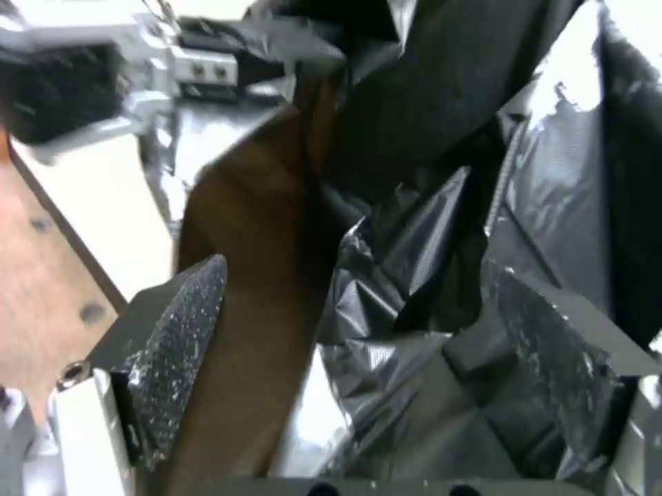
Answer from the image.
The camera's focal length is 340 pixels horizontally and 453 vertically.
how far away is the point at (x=227, y=106) from the camera in this shot
Give it in cm. A rough figure will do. Answer in JSON.
=> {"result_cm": 18}
